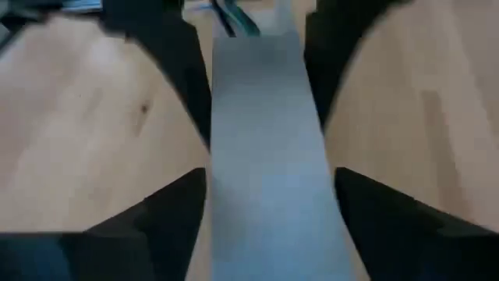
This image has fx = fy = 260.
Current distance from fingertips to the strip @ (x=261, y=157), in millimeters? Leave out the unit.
13
